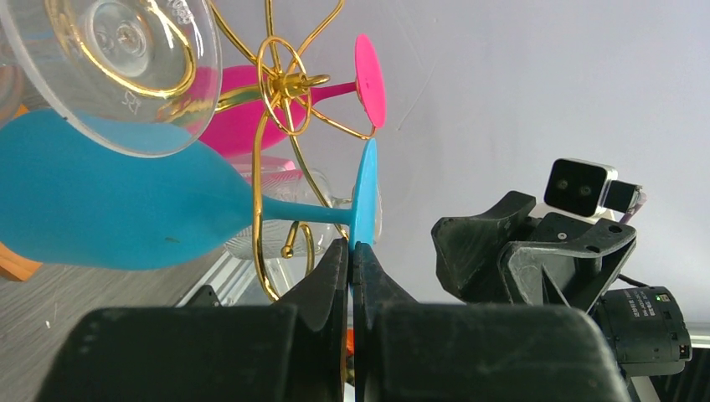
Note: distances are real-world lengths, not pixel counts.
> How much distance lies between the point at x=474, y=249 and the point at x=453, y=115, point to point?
About 349 millimeters, straight-line.
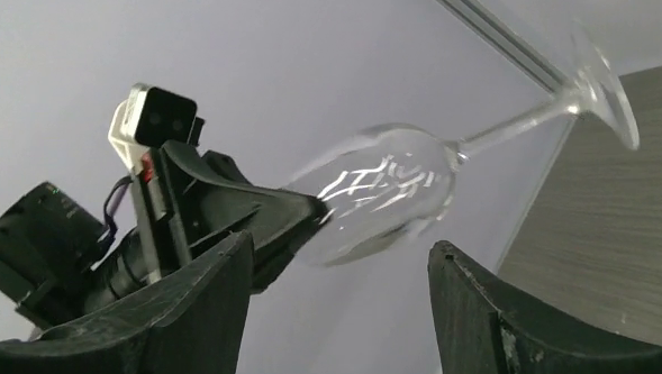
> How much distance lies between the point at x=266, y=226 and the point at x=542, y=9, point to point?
About 657 millimeters, straight-line.
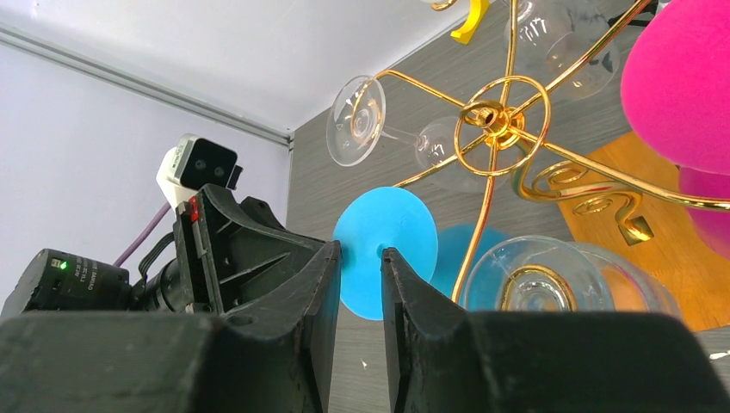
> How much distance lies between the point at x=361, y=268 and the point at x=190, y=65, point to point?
About 812 millimeters, straight-line.
